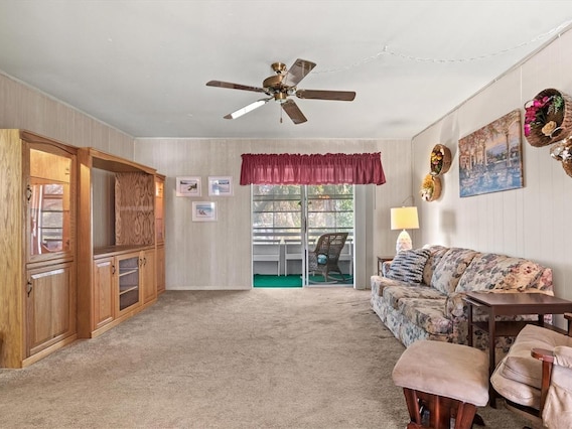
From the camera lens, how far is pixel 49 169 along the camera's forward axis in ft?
11.6

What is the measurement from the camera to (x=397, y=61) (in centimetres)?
319

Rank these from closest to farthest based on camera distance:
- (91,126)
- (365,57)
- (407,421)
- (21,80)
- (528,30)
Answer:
1. (407,421)
2. (528,30)
3. (365,57)
4. (21,80)
5. (91,126)

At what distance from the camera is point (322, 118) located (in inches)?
197

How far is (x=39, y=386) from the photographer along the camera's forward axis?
2.73m

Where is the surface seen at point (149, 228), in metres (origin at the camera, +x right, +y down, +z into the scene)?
(-2.03, 0.20, 5.50)

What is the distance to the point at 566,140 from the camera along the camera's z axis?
2392 mm

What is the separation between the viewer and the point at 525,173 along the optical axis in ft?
10.2

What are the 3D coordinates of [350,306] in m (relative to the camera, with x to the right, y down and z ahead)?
(0.90, 1.27, 5.00)

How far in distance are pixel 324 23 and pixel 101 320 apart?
364cm

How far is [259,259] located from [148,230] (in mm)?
2786

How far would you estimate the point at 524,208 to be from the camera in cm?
315

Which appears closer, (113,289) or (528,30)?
(528,30)

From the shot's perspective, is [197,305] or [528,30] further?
[197,305]

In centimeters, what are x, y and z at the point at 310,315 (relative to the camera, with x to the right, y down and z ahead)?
(31, 127, 456)

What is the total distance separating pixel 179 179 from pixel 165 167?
0.33 metres

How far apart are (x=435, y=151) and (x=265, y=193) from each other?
3.60 m

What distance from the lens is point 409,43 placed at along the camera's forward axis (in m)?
2.86

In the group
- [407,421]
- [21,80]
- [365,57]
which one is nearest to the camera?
[407,421]

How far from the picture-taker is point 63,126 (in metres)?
4.47

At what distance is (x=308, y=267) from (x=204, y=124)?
3104 mm

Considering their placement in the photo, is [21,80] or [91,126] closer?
[21,80]

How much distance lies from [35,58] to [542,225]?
4.51 meters
